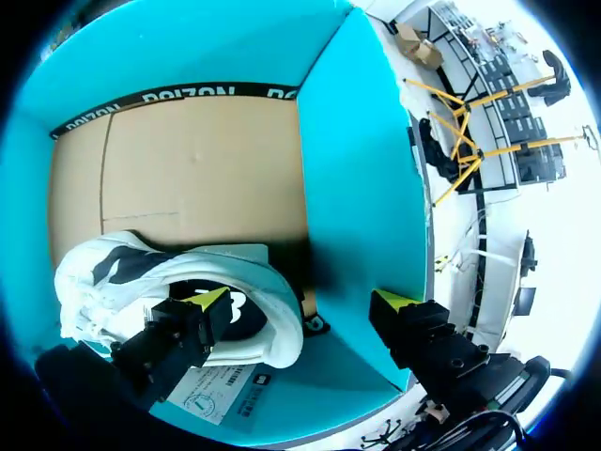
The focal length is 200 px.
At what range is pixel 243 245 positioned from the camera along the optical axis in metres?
0.193

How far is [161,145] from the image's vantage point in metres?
0.166

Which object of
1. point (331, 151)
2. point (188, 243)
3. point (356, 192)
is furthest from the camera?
point (188, 243)

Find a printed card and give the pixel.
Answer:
(211, 399)

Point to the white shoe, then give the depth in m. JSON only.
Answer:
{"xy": [142, 281], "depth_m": 0.094}

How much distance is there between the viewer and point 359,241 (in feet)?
0.435

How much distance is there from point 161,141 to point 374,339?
0.274m

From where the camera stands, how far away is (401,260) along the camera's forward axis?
0.096 m

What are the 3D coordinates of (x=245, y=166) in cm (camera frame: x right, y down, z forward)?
(-6.0, -5.8, 19.9)

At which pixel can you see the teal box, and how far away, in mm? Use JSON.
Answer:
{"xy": [357, 168], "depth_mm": 126}

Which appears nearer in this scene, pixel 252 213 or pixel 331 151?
pixel 331 151

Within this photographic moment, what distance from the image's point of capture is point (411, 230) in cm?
8.8

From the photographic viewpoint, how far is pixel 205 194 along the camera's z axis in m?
0.186

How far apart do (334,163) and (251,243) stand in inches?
4.58

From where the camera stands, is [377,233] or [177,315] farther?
[377,233]

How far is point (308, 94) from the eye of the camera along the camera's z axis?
0.597 feet

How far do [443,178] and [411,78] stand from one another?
111.7 centimetres

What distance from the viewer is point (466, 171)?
1.237 meters

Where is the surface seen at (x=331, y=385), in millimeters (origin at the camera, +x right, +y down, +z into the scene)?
(21, 116, 104)

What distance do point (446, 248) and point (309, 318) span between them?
188.4 centimetres
